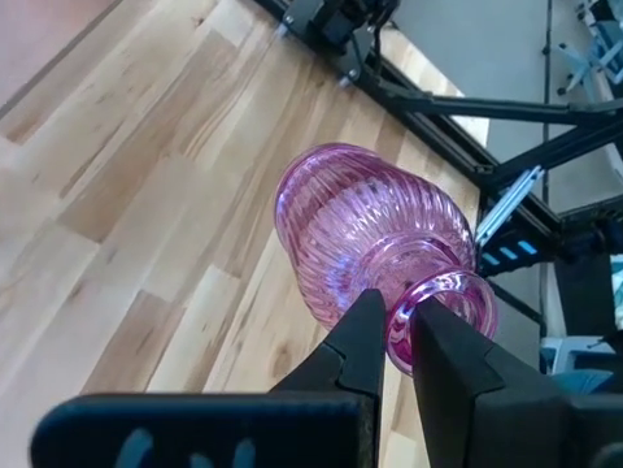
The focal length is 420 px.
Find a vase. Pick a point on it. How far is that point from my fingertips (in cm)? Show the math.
Where the fingertips would meet: at (401, 311), depth ~ 11.0 cm
Vase: at (373, 228), depth ~ 12.3 cm
Forward = object depth - fingertip depth = 12.3 - 11.0 = 1.3 cm
Right of the fingertips ~ -0.7 cm
Down from the fingertips ~ -2.2 cm
Straight-line distance = sqrt(forward**2 + right**2 + down**2) = sqrt(1.3**2 + (-0.7)**2 + (-2.2)**2) = 2.6 cm
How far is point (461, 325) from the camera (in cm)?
8.3
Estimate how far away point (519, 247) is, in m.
0.830
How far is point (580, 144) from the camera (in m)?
0.623
